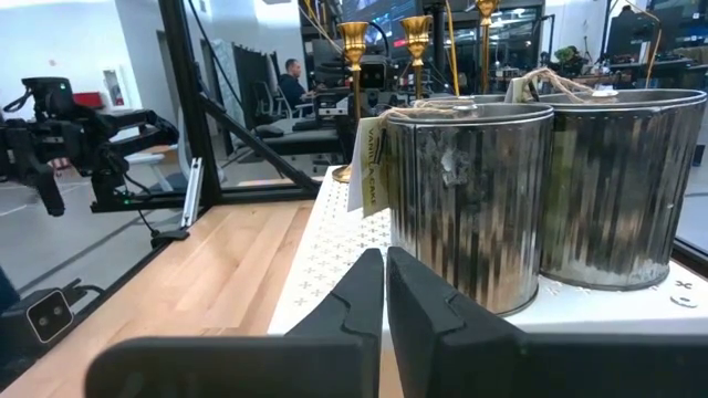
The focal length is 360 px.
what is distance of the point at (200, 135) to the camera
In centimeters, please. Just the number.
73.5
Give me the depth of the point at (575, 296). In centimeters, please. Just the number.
17.4
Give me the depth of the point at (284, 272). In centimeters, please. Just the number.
49.1
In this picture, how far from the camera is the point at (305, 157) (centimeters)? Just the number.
117.0
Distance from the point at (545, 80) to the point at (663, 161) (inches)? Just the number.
2.7
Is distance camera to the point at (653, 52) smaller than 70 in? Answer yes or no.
No
